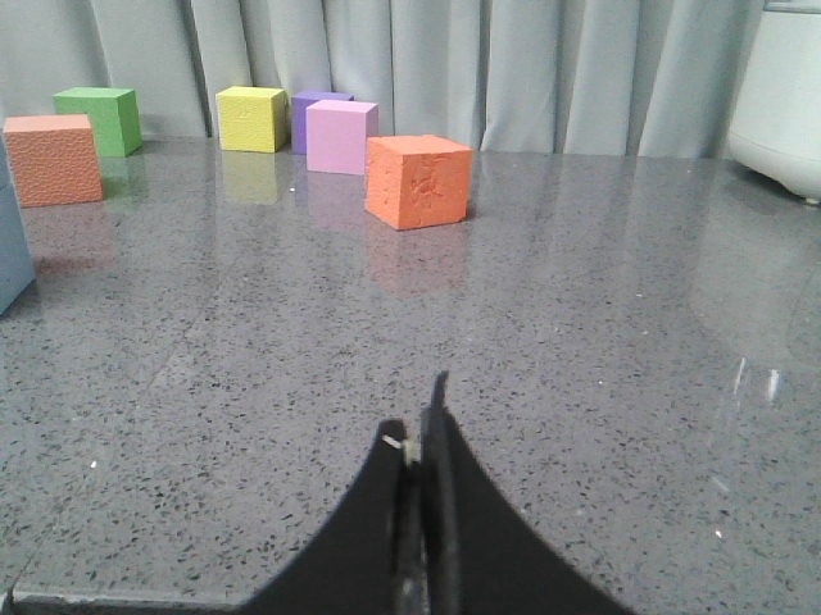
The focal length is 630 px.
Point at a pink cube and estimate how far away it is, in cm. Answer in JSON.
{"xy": [340, 127], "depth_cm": 61.5}
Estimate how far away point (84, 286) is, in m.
0.38
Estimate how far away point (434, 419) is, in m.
0.12
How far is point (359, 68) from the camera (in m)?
0.72
